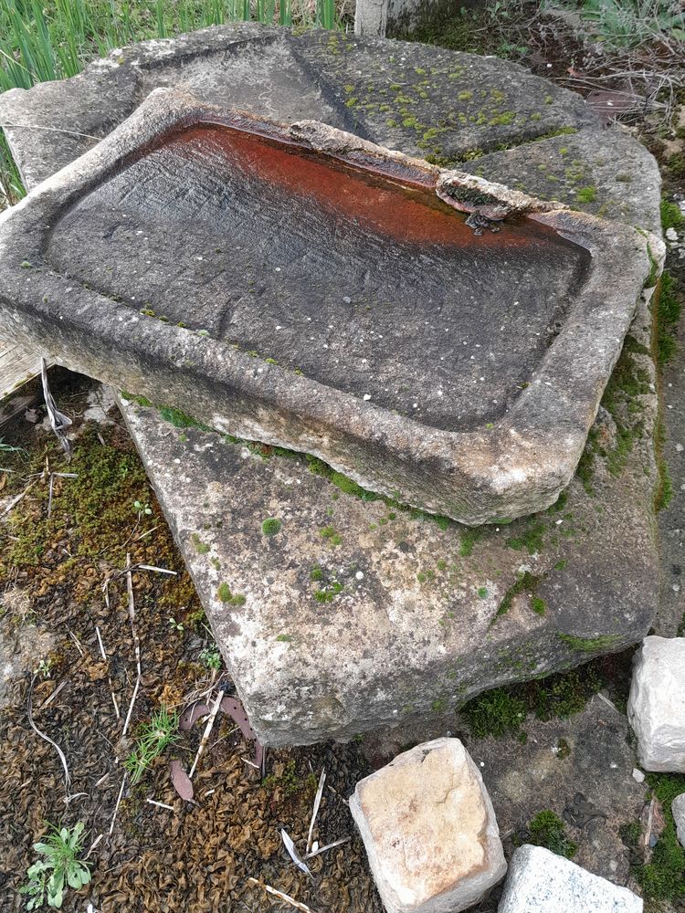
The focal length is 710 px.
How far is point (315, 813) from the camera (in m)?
1.079
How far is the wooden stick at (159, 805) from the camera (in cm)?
108.9
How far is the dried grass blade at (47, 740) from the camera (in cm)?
113.6
